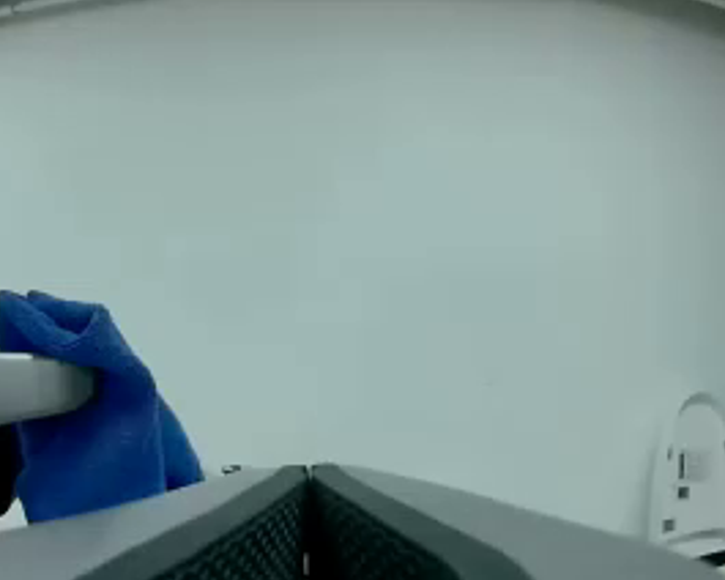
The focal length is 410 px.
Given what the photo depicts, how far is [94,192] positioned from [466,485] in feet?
5.213

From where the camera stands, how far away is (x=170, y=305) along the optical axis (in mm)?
1236

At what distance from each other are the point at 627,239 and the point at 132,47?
6.446ft

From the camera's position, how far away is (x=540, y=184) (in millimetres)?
1316

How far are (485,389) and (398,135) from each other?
852 mm

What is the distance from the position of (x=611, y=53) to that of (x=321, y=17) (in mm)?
1133

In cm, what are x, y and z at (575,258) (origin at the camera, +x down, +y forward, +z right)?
(-9.6, 129.7, 69.7)

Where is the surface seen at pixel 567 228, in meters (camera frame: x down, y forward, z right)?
(-0.194, 1.306, 0.678)

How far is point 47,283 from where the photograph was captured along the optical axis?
4.014ft

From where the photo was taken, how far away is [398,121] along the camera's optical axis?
131.5 cm

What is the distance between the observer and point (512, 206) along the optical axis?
4.280ft

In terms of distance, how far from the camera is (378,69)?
1330 millimetres

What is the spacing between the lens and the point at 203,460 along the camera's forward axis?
1189 mm

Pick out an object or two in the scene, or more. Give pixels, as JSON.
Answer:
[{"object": "cloth", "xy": [88, 414]}]

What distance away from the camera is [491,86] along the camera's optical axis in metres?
1.341
